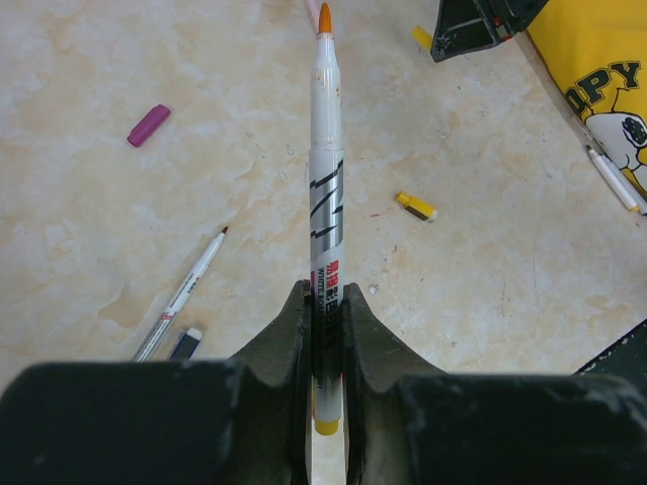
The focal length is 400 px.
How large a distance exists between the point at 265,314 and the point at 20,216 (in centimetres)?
20.3

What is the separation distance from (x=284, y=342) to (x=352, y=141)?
0.31 m

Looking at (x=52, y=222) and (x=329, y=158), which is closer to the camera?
(x=329, y=158)

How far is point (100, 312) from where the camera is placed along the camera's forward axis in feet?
0.99

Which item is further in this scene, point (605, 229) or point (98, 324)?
point (605, 229)

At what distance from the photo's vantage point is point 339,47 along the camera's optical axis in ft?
1.28

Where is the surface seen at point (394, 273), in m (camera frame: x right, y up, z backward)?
(0.064, -0.028, -0.358)

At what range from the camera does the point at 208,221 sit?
333 millimetres

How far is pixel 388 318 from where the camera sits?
1.145ft

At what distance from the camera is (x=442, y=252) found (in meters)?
0.37

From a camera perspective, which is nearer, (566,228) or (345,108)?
(345,108)

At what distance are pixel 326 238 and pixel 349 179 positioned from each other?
0.854ft

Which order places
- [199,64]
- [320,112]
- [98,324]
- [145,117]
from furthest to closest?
[199,64]
[145,117]
[98,324]
[320,112]

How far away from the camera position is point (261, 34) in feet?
1.24

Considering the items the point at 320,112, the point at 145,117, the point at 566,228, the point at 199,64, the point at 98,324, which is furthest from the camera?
the point at 566,228

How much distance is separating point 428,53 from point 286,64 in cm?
15.4

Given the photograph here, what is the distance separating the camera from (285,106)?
1.204ft

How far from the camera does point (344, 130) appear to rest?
37.5 cm

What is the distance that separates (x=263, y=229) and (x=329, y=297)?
230mm

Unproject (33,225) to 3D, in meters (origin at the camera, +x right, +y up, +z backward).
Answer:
(-0.224, 0.013, -0.305)

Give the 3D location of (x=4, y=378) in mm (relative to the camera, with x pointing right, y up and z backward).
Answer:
(-228, -97, -282)

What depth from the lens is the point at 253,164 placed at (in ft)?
1.15

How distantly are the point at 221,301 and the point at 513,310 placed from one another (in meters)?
0.27
